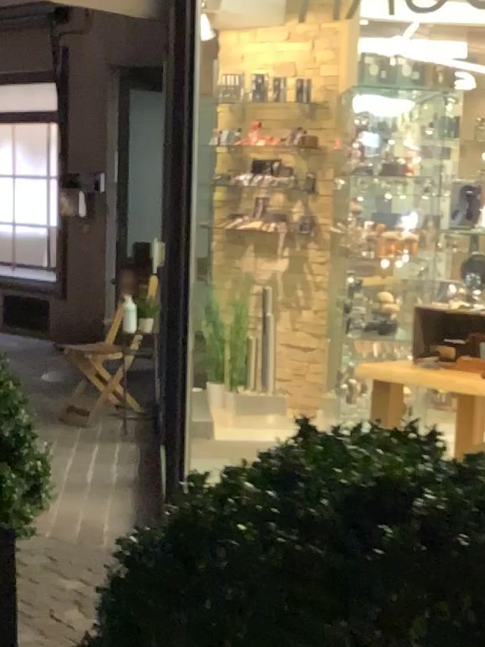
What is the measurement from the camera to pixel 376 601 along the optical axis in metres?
1.50

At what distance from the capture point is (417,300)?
475cm

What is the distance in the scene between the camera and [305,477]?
5.70ft

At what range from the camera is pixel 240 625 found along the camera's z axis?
1534 mm

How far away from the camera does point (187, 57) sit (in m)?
4.51

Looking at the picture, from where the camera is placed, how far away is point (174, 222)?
14.9 feet

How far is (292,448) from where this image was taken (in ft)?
5.90
